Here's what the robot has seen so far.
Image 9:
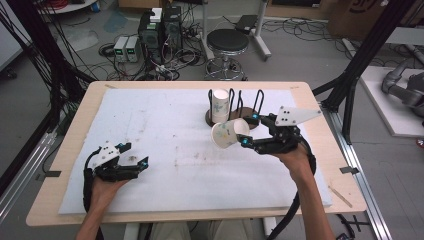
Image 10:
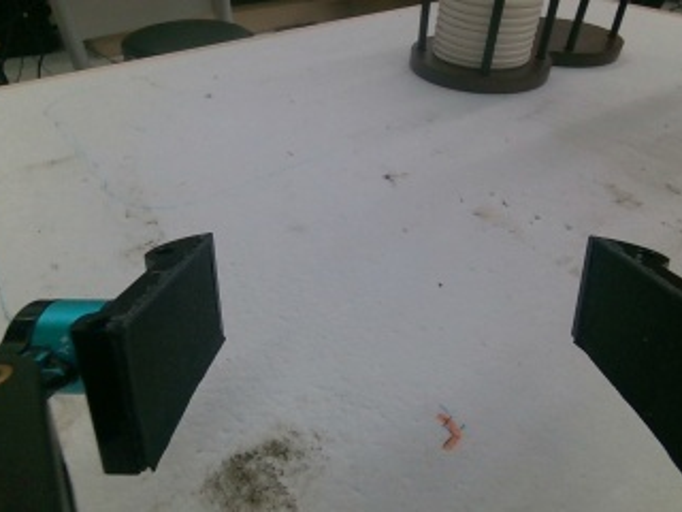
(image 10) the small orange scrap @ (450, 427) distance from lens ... 13.4 cm
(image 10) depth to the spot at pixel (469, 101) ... 31.7 cm
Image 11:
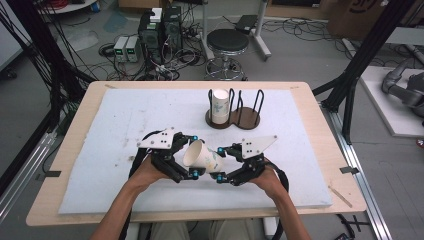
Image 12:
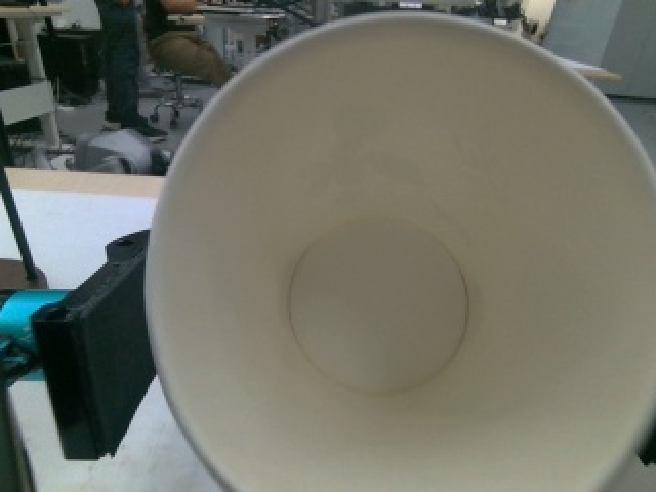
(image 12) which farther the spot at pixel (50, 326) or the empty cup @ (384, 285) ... the empty cup @ (384, 285)
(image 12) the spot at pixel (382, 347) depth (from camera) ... 9.9 cm
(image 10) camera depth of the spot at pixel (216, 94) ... 32.3 cm
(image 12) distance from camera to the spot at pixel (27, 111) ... 230.5 cm
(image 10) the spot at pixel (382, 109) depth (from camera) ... 30.6 cm
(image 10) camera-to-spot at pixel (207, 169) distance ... 24.6 cm
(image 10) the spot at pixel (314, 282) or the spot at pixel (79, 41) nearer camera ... the spot at pixel (314, 282)
